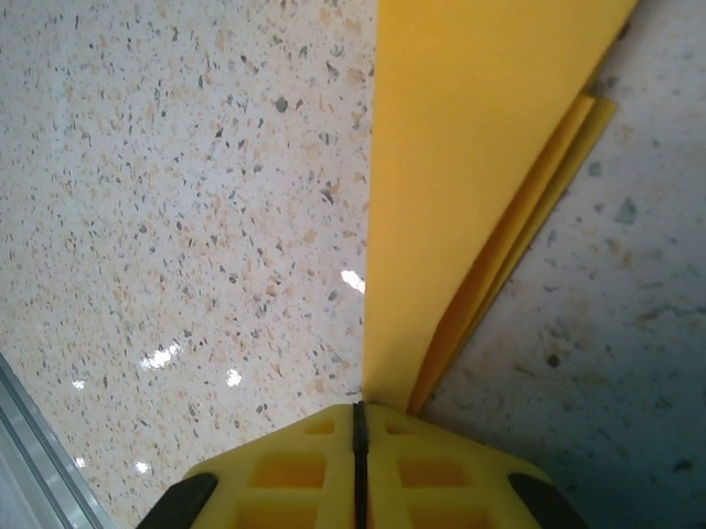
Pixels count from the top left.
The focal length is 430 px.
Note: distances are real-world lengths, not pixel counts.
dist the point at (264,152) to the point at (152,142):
5 centimetres
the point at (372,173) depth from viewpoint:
8 centimetres
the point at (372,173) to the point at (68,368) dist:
18 centimetres
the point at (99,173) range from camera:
15 centimetres
